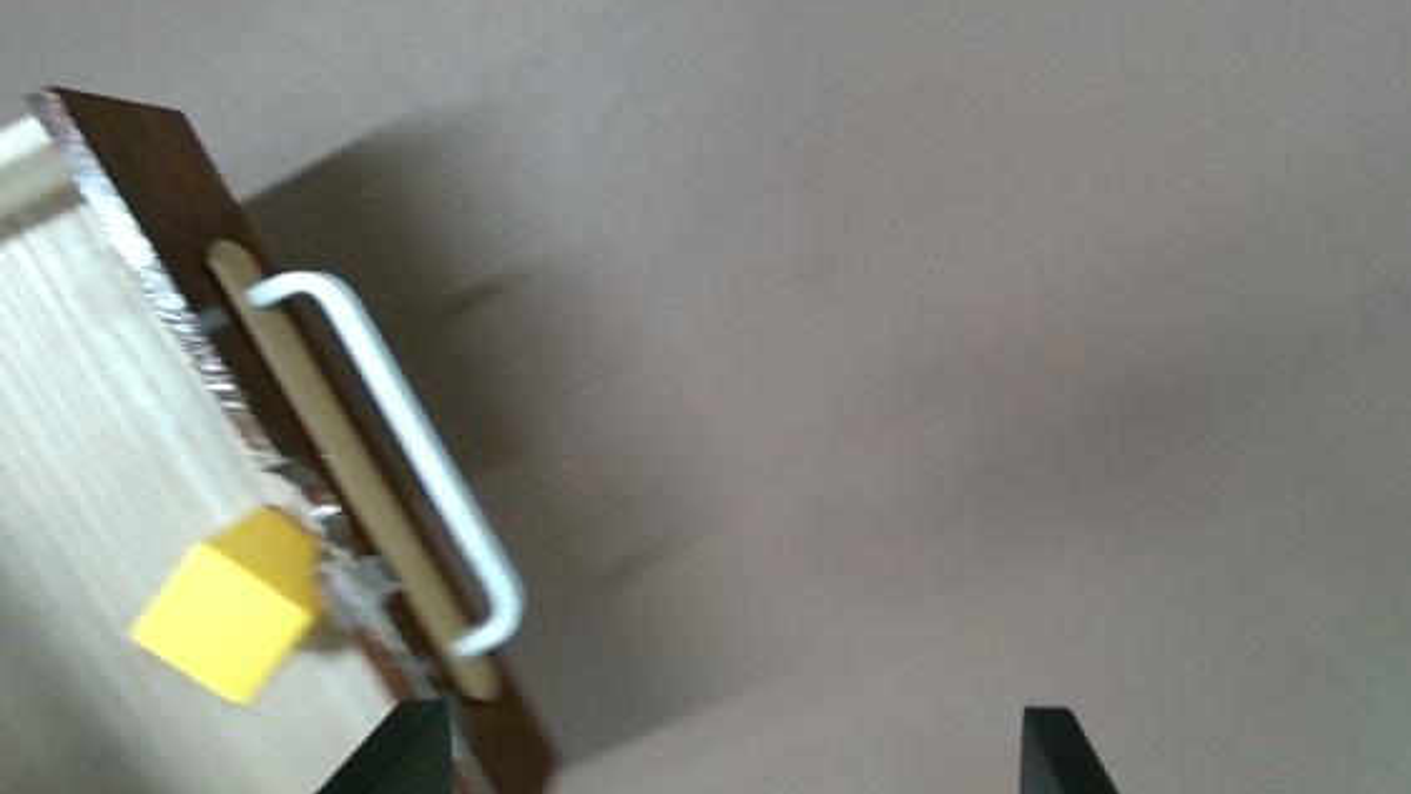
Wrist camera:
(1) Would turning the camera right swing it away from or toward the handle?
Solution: away from
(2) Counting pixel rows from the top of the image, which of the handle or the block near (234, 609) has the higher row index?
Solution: the block
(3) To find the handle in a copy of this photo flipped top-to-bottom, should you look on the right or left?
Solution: left
